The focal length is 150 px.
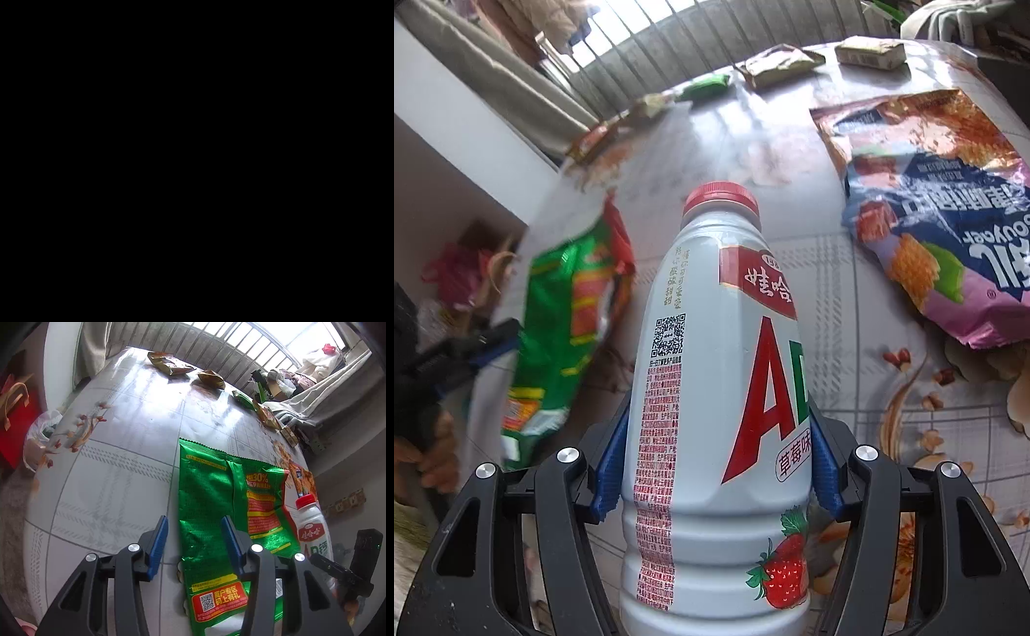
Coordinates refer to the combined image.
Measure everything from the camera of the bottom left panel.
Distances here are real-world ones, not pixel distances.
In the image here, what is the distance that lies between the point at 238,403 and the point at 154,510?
361mm

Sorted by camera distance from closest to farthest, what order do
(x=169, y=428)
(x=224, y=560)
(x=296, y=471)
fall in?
(x=224, y=560) → (x=169, y=428) → (x=296, y=471)

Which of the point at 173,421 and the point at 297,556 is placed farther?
the point at 173,421

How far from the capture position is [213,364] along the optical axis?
145.5 centimetres

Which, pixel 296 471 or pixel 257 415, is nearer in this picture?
pixel 296 471

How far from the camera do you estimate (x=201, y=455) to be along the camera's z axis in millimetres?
163

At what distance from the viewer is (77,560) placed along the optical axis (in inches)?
3.18

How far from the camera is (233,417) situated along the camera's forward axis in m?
0.291

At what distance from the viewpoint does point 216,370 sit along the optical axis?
5.014 feet

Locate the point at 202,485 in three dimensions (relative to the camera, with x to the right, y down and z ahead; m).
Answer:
(0.010, 0.001, 0.149)

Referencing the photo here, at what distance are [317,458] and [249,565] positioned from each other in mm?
1552

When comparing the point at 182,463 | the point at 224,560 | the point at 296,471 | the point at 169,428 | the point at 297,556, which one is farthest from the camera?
the point at 296,471

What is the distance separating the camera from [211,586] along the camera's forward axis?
0.113 m

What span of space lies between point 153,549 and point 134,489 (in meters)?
0.071

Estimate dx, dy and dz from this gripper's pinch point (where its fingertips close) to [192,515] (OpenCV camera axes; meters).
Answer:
(0.000, -0.006, 0.009)

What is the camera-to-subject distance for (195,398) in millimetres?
255

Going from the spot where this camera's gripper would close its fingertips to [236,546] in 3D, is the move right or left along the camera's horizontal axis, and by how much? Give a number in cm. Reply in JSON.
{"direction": "right", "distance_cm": 2.7}

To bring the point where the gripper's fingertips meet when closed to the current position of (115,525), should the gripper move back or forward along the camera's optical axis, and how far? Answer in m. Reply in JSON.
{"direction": "back", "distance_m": 0.020}

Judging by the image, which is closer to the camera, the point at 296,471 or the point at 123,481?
the point at 123,481

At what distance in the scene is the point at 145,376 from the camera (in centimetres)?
22.1

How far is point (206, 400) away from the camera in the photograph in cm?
27.0

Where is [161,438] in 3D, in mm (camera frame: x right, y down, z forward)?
(-38, -57, 174)

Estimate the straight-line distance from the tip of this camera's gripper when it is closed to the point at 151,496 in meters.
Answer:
0.047

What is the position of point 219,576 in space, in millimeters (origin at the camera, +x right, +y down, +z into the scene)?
(25, 86, 120)

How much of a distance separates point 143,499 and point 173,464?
2.17 inches

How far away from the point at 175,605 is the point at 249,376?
2.316 m

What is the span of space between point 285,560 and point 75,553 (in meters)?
0.152
